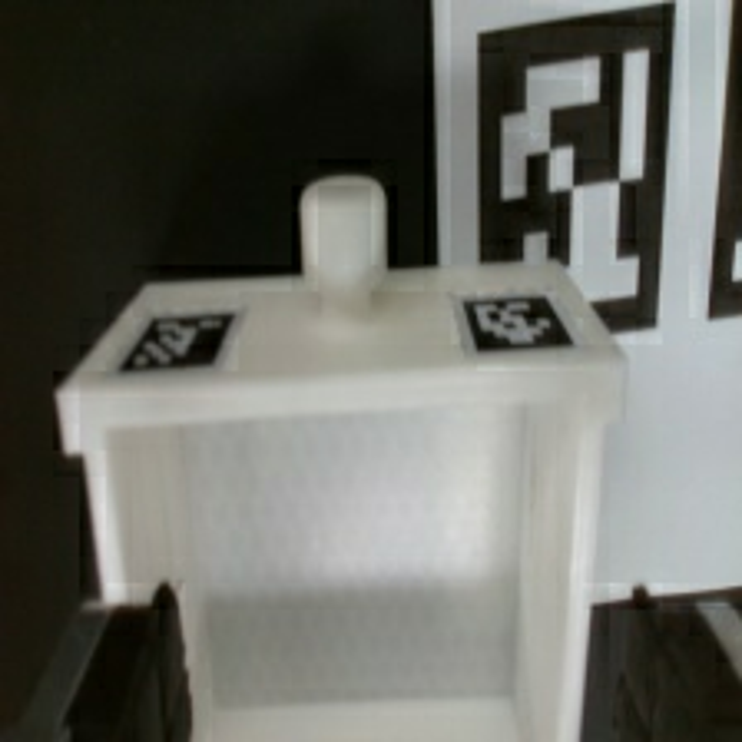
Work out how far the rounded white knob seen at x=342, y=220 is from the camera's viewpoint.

4.4 inches

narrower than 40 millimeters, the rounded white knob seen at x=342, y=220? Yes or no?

yes

